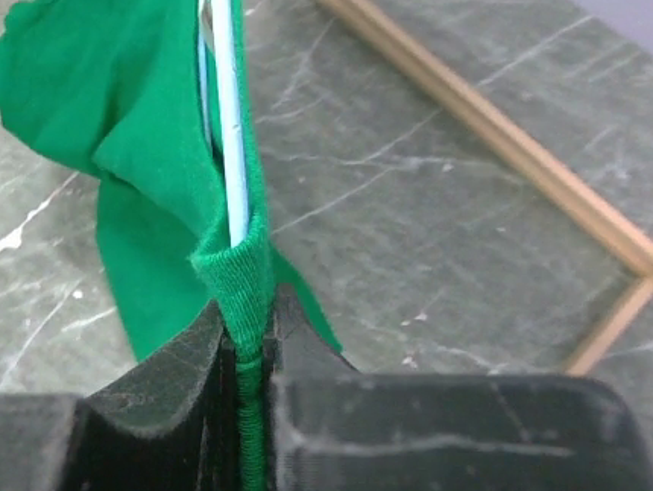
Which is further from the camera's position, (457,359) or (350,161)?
(350,161)

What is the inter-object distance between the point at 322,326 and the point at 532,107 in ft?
1.022

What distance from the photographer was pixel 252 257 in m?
0.112

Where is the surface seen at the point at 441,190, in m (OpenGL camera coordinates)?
(0.108, 0.052, -0.574)

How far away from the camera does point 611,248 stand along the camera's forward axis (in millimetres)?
567

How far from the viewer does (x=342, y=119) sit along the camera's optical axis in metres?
0.584

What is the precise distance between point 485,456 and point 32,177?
0.579 meters

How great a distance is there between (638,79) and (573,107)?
84mm

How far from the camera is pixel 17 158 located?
53.6cm

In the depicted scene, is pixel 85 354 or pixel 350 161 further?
pixel 350 161

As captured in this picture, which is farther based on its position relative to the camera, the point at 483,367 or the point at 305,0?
the point at 305,0

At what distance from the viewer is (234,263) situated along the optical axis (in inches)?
4.30

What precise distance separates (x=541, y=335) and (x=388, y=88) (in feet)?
0.899

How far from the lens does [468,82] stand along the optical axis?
2.007 ft

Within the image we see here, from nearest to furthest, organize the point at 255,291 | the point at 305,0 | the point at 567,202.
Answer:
1. the point at 255,291
2. the point at 567,202
3. the point at 305,0

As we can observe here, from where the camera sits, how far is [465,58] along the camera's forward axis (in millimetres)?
619

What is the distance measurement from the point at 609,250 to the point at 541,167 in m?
0.101

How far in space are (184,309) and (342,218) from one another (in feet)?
0.550

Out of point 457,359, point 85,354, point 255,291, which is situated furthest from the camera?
point 457,359

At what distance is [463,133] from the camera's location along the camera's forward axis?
0.594m

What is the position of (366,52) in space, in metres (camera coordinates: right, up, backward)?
(0.041, 0.198, -0.608)

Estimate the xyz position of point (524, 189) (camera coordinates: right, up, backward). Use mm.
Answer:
(189, 54, -583)

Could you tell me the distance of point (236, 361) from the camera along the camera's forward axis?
97 mm
